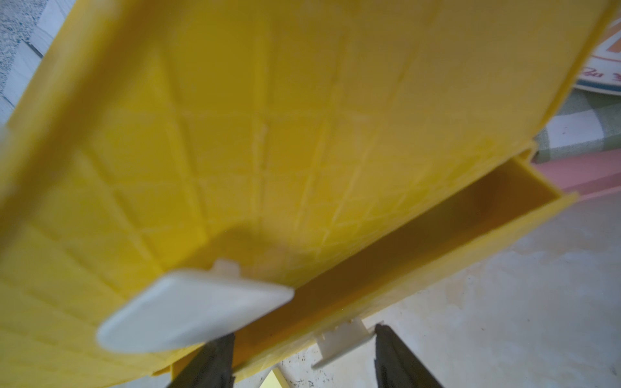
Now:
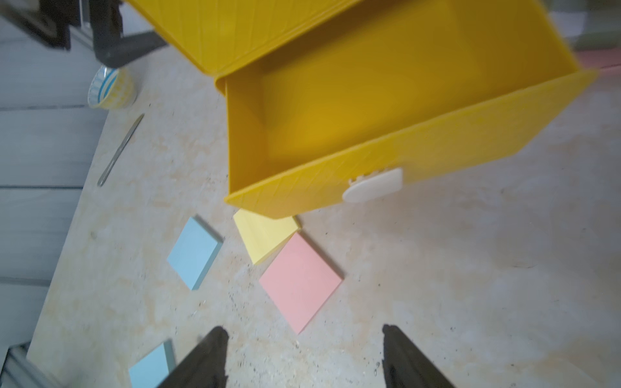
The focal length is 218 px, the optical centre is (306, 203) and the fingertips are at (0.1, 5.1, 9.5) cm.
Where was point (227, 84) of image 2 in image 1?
[174, 365]
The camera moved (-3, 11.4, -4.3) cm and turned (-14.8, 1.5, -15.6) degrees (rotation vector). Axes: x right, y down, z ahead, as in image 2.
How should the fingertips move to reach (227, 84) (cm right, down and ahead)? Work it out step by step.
Same point in image 1: (174, 365)
Lens distortion: small, but non-square pixels can throw off triangulation
Depth ≈ 17.5 cm
Right of the camera ≈ -6.3 cm
Down from the camera ≈ -8.9 cm
Offset = (right, down, depth) − fingertips = (-6.3, -8.9, 17.5) − (0.1, 5.1, 9.5) = (-6.4, -14.0, 8.0) cm
Is that point where the fingertips would close? no
